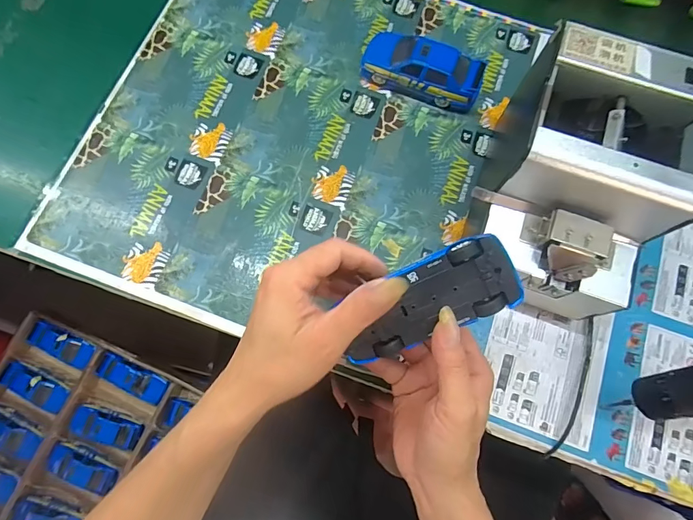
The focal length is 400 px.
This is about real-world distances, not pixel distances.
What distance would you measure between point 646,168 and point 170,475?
37.8cm

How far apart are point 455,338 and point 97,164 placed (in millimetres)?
398

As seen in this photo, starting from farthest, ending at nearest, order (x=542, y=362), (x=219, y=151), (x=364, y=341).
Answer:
(x=219, y=151), (x=542, y=362), (x=364, y=341)

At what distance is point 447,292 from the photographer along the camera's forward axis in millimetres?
270

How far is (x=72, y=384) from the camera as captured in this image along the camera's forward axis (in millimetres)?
733

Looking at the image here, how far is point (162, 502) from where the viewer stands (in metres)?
0.270

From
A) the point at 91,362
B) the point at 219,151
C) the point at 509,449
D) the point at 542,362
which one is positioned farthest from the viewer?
the point at 91,362

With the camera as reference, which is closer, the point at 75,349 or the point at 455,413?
the point at 455,413

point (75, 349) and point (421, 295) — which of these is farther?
point (75, 349)

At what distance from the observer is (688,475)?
352mm

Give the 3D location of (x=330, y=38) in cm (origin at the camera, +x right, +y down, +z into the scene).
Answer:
(-1.9, -25.9, 47.2)

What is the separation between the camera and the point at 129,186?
1.367 ft

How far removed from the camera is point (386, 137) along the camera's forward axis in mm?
440

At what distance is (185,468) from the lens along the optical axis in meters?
0.265

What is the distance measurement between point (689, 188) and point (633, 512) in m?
1.157

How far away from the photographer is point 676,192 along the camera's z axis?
0.272 meters

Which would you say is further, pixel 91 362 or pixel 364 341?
pixel 91 362

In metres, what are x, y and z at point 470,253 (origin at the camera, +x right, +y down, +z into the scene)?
(0.081, -0.004, 0.263)

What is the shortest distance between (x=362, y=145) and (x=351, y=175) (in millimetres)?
38

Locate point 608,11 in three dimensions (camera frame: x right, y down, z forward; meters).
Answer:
(0.346, -0.329, 0.535)

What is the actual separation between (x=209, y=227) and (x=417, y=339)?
0.797 feet

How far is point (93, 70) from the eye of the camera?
1.461 ft

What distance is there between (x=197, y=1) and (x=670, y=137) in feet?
1.667
